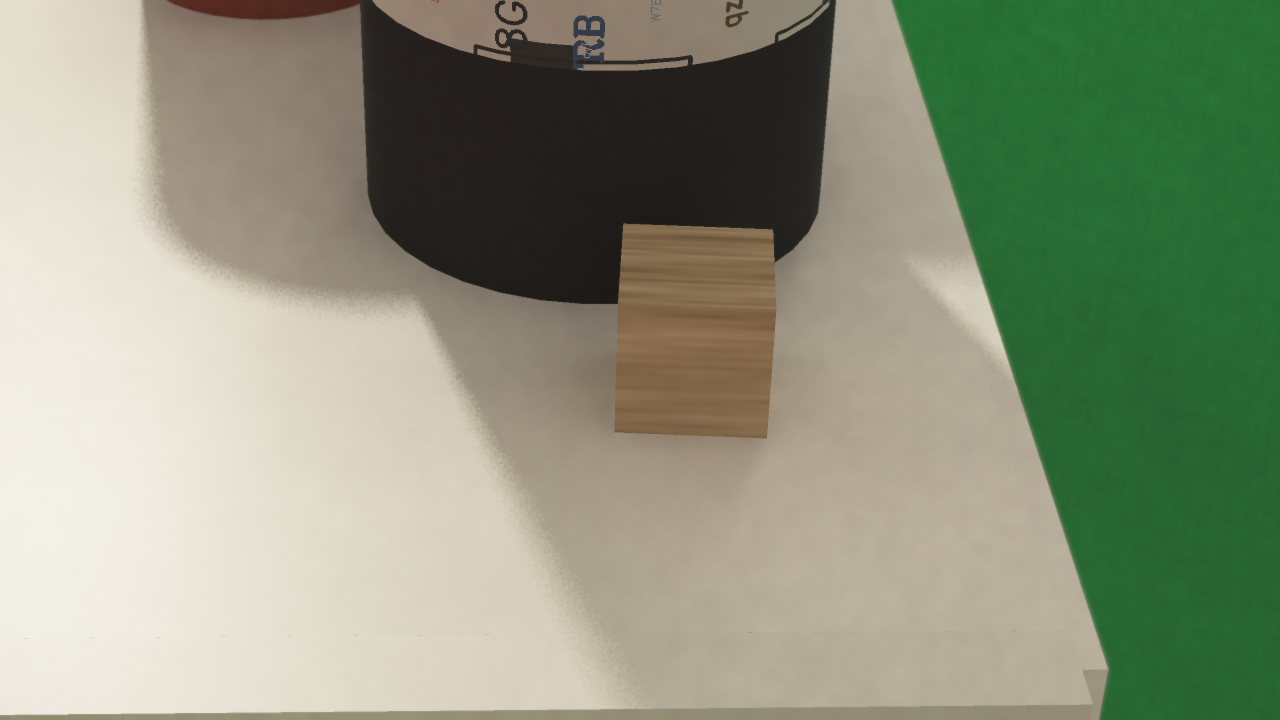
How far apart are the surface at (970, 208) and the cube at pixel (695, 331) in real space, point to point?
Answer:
About 65.4 centimetres.
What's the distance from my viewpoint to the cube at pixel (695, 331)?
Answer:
About 31.8 centimetres.
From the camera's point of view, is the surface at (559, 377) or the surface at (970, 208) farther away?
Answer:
The surface at (970, 208).
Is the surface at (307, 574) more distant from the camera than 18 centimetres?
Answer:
Yep.
